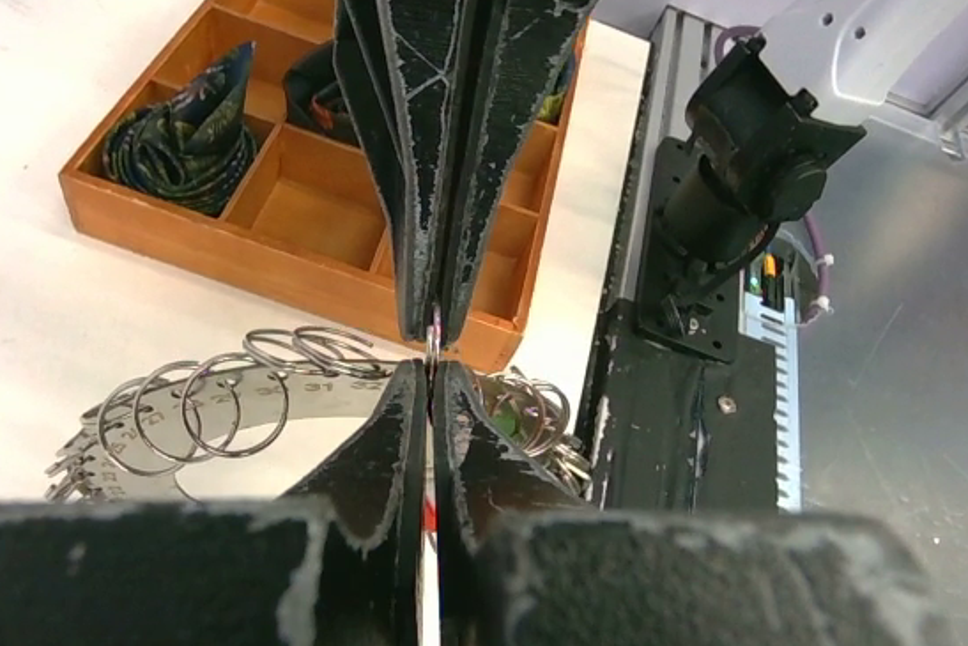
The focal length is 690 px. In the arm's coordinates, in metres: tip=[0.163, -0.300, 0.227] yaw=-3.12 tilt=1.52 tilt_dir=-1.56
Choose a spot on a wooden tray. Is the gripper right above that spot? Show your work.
Wooden tray: at (317, 195)
Going straight down, the gripper lands at: (342, 597)
Gap right in the image ≈ -0.036 m
Gap up in the image ≈ 0.237 m
Image right, in the arm's axes = (cos(yaw), sin(yaw)) = (cos(-3.12), sin(-3.12)) = (-1.000, -0.022)
Image up, in the arm's axes = (-sin(yaw), cos(yaw)) = (0.022, -1.000)
Move = gap right × image right + gap up × image up = -0.036 × (-1.000, -0.022) + 0.237 × (0.022, -1.000) = (0.041, -0.236) m
Target = tip + move = (0.163, -0.300) + (0.041, -0.236) = (0.204, -0.536) m
Length of the move = √(0.041² + (-0.236)²) = 0.240 m
Lined up (within 0.02 m)? 0.240 ≥ 0.02, so no
